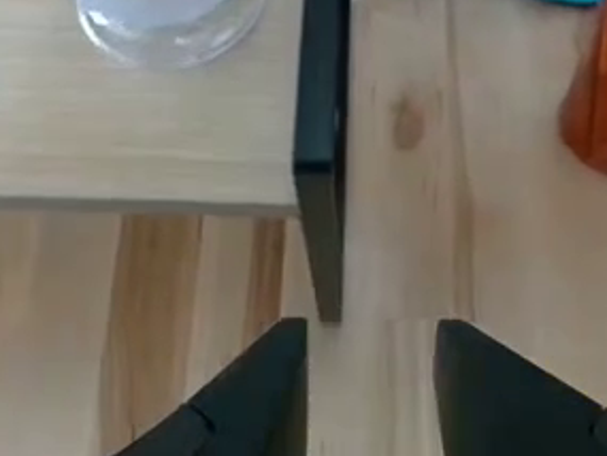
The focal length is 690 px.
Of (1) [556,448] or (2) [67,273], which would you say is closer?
(1) [556,448]

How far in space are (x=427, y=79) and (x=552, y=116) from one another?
2.96 inches

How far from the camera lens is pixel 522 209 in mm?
372

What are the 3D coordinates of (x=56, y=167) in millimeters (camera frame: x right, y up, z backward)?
(-80, 20, -225)

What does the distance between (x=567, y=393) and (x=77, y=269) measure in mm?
326

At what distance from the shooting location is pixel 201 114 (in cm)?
23.1

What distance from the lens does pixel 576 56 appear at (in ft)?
1.337

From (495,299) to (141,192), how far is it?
0.677 ft

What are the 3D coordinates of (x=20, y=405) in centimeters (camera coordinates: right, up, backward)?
(-13.9, -8.8, -34.1)

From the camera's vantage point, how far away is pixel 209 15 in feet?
0.749

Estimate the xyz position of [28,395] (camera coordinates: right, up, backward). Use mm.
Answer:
(-136, -83, -343)

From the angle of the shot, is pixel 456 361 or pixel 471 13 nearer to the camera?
pixel 456 361

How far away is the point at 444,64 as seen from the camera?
409mm

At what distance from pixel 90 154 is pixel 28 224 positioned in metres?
0.172

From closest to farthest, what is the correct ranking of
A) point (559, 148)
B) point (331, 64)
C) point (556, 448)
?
point (556, 448)
point (331, 64)
point (559, 148)

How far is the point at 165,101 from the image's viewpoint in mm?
233

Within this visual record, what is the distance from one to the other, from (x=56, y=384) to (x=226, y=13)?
21.0 cm

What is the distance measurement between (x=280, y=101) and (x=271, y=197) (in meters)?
0.035

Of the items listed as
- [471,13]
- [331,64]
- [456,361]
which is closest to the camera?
[456,361]

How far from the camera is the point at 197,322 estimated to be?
354mm

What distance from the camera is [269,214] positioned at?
0.735 ft

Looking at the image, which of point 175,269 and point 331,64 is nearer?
point 331,64

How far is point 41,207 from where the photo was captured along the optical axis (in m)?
0.228
